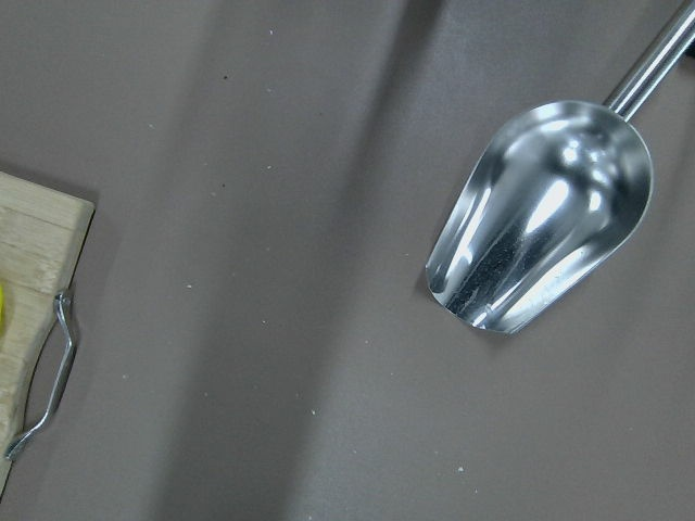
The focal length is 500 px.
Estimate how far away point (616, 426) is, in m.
0.325
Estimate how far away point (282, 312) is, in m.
0.335
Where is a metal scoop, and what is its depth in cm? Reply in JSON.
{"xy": [543, 216], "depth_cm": 30.3}
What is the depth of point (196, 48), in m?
0.341
